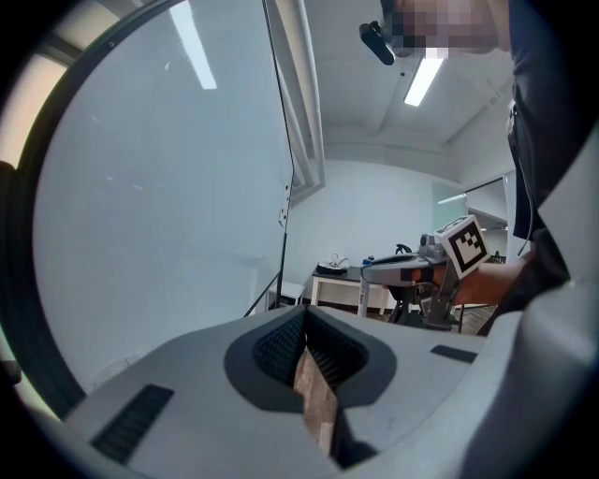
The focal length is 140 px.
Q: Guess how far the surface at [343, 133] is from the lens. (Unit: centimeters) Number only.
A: 231.4
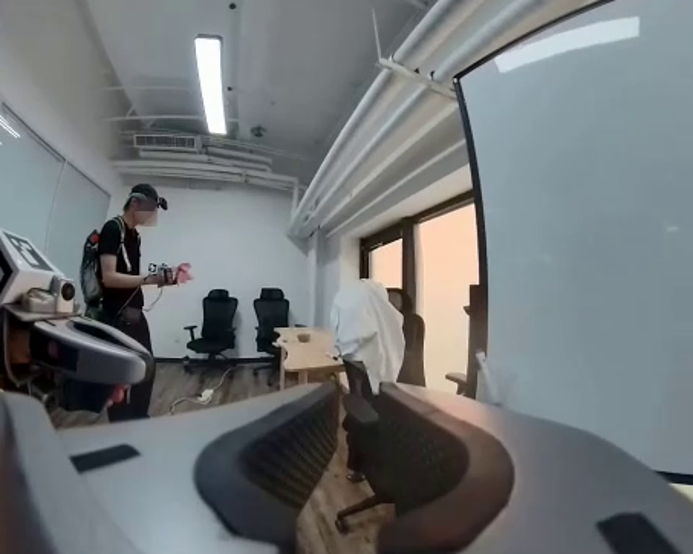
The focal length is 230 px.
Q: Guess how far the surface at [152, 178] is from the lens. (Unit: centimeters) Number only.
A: 286.0
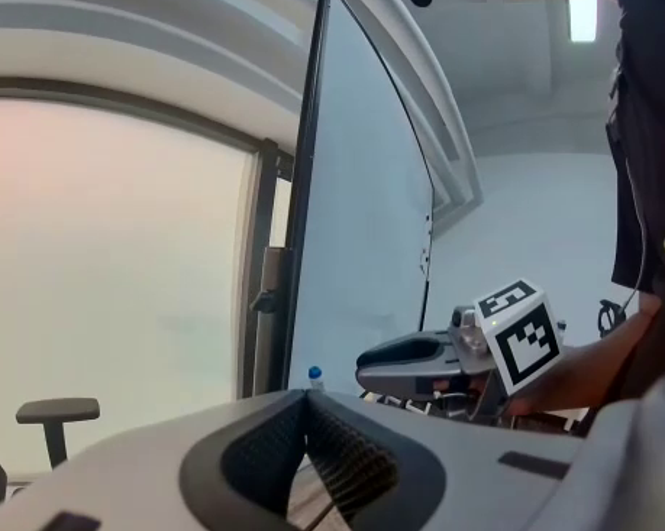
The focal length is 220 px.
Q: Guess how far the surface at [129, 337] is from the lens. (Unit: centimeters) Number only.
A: 66.7
